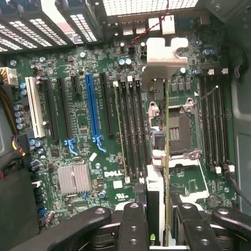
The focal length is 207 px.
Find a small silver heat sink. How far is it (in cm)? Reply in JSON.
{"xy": [75, 178], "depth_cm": 30.2}
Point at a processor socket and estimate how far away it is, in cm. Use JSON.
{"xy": [178, 128], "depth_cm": 31.0}
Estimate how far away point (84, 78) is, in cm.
30.0
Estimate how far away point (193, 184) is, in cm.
32.2
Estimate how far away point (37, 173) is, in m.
0.309
